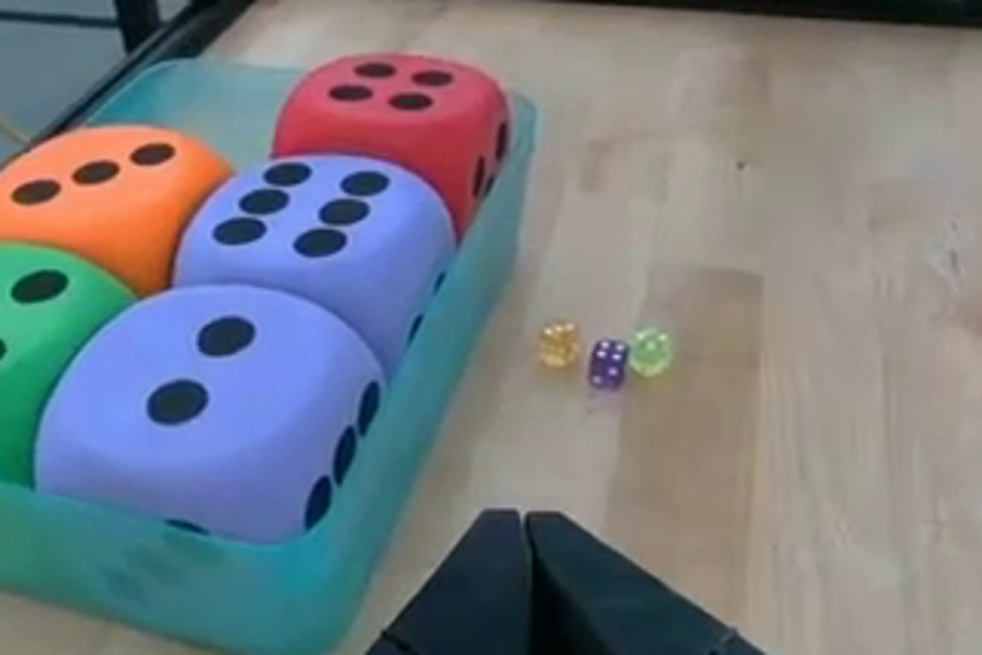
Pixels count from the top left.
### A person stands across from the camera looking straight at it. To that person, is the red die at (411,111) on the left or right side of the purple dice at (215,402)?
left

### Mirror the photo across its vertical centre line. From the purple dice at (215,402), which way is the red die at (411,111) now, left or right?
left

